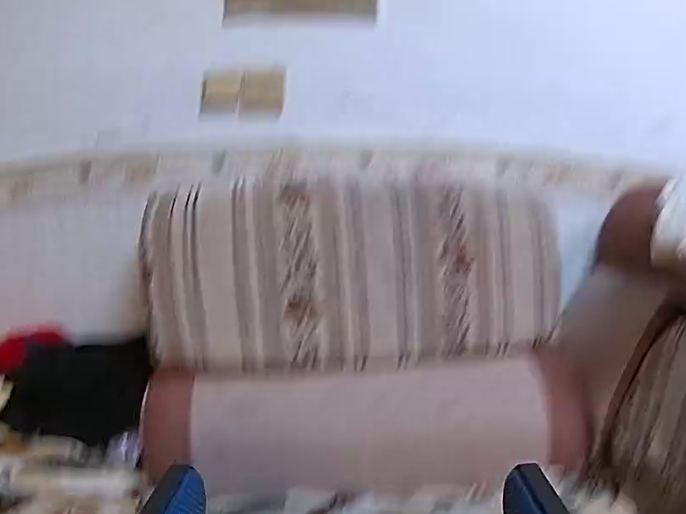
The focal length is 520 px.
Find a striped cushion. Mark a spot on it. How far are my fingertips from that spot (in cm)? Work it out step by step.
Where the fingertips would meet: at (355, 471), depth: about 13.1 cm
Striped cushion: at (272, 270), depth: about 86.5 cm
Forward = object depth - fingertip depth = 86.5 - 13.1 = 73.4 cm
Right of the fingertips: about -14.1 cm
Down from the fingertips: about -14.2 cm
Straight-line distance = sqrt(forward^2 + right^2 + down^2) = sqrt(73.4^2 + (-14.1)^2 + (-14.2)^2) = 76.1 cm
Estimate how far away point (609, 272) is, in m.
1.049
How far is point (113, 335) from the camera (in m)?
1.054
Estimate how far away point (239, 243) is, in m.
0.852
